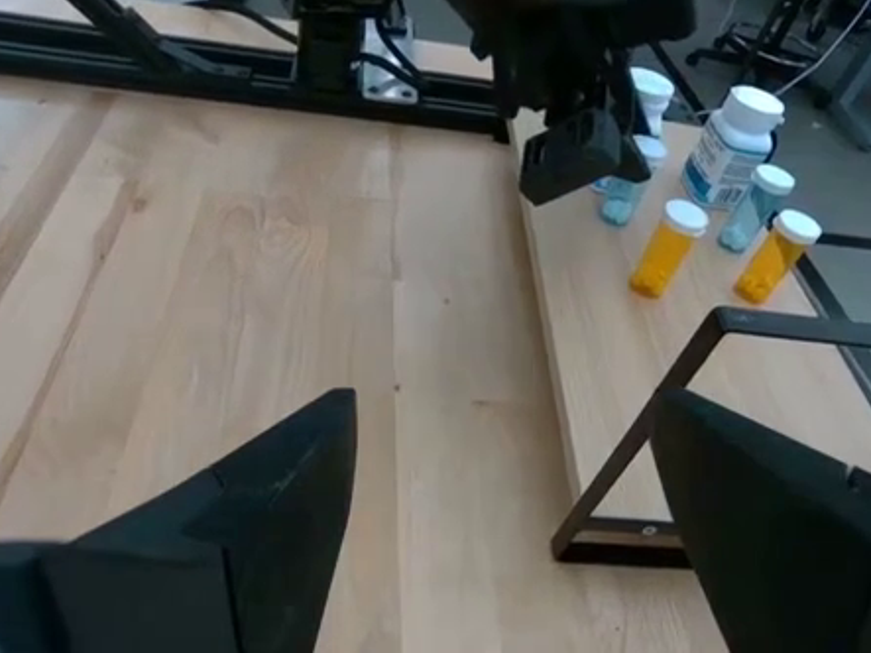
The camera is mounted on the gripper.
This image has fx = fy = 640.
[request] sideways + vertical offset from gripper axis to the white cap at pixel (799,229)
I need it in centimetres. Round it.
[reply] Right 21 centimetres and down 4 centimetres
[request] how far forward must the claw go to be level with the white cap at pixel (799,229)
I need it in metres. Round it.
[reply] 0.28 metres
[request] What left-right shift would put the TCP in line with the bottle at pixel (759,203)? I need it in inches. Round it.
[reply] Right 8 inches
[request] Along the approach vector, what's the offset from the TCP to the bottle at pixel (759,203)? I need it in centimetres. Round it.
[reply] 34 centimetres
